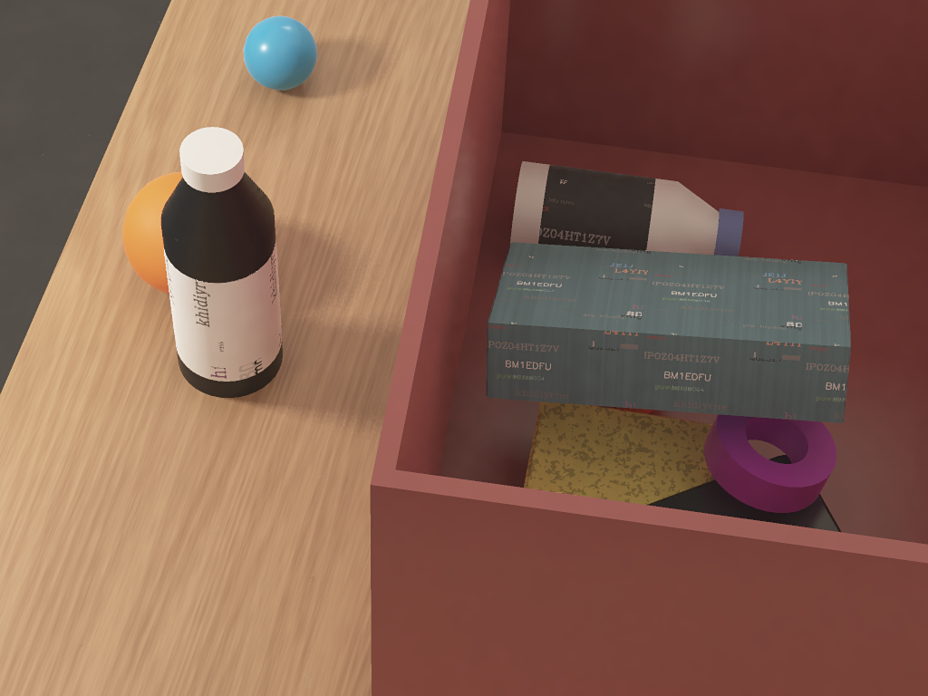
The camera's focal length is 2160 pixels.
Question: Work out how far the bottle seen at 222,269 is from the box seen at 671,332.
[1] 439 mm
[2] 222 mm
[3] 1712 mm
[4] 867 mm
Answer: 2

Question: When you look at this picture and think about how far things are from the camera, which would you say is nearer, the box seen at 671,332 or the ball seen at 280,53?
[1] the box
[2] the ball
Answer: 1

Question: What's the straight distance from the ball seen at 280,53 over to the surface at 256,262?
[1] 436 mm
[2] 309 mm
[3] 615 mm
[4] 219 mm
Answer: 4

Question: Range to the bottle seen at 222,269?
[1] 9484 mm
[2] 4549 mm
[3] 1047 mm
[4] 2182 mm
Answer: 3

